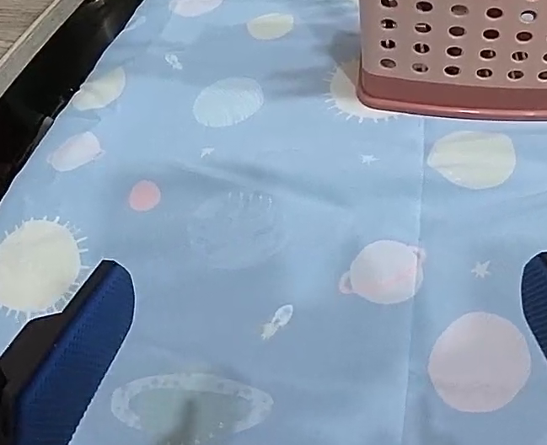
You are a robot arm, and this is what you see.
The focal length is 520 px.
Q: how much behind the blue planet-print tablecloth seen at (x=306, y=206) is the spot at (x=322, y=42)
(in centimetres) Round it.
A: 7 cm
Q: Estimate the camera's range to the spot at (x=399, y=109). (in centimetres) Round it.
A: 30 cm
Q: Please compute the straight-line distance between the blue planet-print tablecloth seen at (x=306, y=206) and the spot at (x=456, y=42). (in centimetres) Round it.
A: 12 cm
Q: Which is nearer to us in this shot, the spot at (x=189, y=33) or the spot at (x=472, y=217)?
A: the spot at (x=472, y=217)
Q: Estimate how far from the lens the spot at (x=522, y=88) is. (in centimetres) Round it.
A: 27 cm
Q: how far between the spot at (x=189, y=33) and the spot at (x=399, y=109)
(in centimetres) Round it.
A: 18 cm
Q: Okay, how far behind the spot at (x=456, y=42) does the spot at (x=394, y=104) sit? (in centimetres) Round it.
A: 5 cm
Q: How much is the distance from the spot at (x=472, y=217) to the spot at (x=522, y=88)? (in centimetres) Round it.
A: 9 cm
